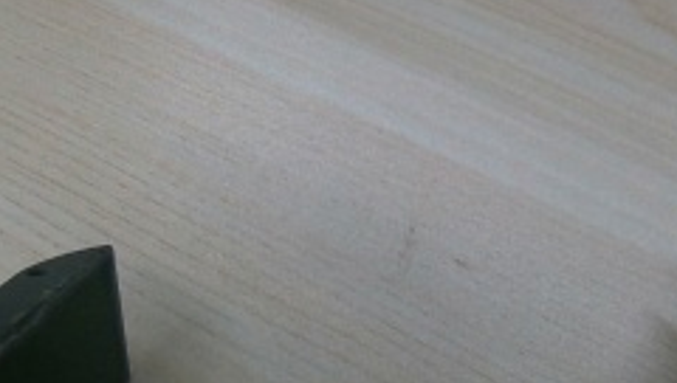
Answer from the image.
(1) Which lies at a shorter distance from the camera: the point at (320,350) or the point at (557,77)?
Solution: the point at (320,350)
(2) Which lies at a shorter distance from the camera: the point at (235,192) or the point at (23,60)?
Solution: the point at (235,192)
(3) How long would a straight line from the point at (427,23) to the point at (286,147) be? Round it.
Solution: about 5 cm
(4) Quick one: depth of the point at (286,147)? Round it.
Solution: about 14 cm
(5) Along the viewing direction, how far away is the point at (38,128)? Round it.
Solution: about 15 cm
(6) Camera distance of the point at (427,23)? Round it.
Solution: about 16 cm
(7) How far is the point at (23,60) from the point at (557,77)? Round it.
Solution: about 13 cm
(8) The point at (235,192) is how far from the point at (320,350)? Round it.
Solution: about 4 cm
